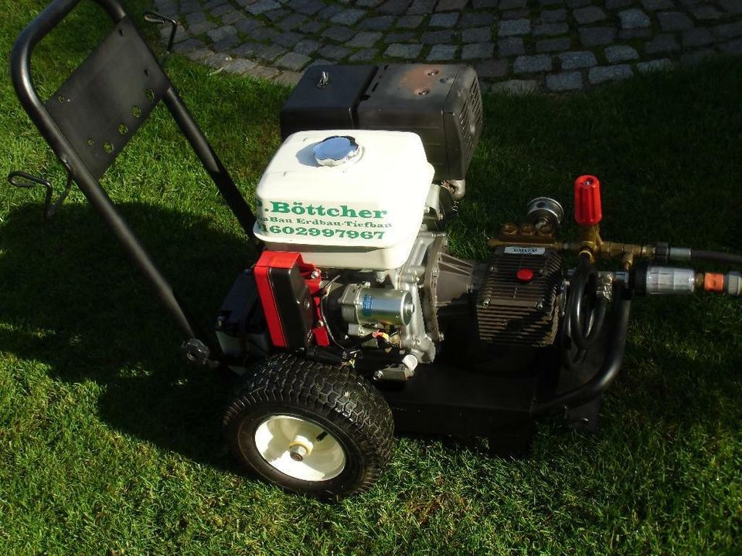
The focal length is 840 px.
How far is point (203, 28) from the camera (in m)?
6.00
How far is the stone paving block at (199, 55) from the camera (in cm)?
571.9
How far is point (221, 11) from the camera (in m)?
6.15
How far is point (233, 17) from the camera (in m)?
6.05
